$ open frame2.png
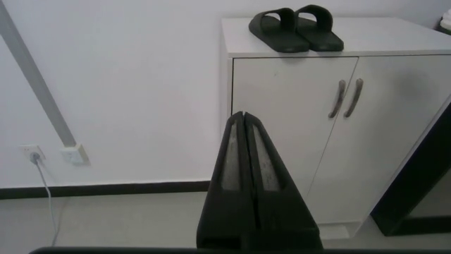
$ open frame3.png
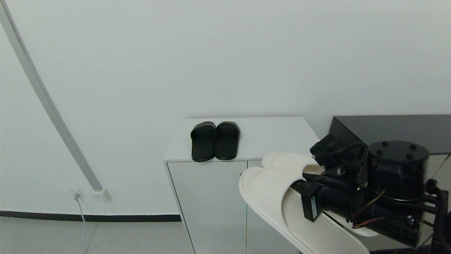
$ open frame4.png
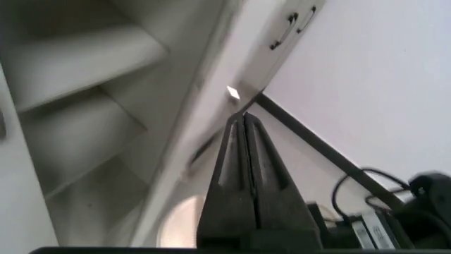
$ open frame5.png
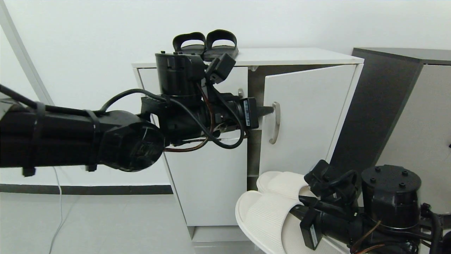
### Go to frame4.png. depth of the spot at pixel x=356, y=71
About 1006 mm.

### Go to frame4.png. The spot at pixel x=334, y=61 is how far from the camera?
About 1001 mm.

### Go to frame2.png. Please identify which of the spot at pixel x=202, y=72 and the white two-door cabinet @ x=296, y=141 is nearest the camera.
The white two-door cabinet @ x=296, y=141.

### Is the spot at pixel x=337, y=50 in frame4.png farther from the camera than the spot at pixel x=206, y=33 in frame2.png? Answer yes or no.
Yes.

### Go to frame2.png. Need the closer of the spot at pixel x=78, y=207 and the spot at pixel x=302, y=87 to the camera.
The spot at pixel x=302, y=87.

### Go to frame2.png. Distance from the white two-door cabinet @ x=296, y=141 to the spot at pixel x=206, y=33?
About 358 mm.

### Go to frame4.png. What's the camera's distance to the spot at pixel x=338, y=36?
About 972 mm.

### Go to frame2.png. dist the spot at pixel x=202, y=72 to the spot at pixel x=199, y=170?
About 400 mm.

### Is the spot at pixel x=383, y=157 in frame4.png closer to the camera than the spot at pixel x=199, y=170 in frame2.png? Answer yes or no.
No.

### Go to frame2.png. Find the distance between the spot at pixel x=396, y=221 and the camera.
About 776 mm.

